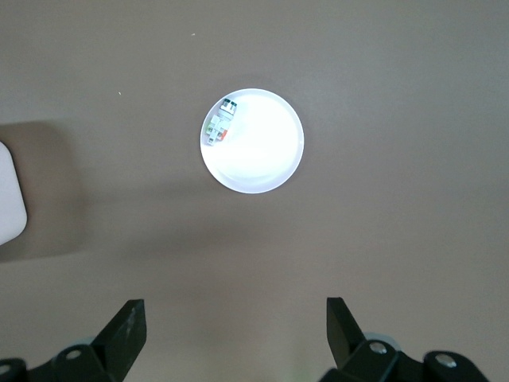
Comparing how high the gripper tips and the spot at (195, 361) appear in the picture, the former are higher.
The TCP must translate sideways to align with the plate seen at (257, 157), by 1.6cm right.
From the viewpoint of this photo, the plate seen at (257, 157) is 56.8cm away.
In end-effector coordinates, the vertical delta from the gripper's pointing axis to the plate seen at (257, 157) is 7.7cm up.
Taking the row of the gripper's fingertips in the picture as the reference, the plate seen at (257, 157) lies above it.
